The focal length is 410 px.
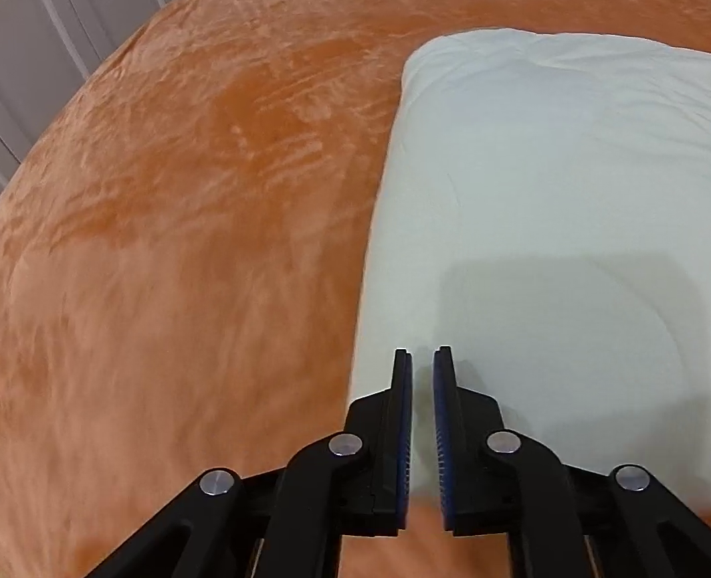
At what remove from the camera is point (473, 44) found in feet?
0.74

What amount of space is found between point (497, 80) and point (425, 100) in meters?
0.04

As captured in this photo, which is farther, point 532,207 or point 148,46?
point 148,46

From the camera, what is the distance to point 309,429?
0.667 ft

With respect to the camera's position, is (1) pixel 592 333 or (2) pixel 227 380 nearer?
(1) pixel 592 333

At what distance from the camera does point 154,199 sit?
0.976 ft

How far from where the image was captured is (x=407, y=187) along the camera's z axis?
17.7 cm

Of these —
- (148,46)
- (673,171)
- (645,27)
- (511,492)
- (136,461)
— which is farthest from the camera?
(148,46)

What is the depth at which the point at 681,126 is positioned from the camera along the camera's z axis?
0.13m

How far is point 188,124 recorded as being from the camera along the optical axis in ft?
1.10

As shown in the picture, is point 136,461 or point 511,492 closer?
point 511,492

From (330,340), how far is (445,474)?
0.508 ft

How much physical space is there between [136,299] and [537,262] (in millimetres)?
248

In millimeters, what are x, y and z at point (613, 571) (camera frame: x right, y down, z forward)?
(39, 47, 46)

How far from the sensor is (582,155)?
136 millimetres

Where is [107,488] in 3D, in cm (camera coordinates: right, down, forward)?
(-15.5, 12.1, 19.8)

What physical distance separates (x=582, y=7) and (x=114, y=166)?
0.55m

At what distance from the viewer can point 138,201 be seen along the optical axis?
0.984 ft

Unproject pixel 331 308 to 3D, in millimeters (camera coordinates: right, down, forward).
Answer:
(-14, 11, 234)

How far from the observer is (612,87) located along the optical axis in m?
0.15

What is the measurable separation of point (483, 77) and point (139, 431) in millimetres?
277

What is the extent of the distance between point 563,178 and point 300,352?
15.7 centimetres

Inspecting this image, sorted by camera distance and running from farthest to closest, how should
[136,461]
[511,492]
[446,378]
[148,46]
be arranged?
[148,46]
[136,461]
[446,378]
[511,492]
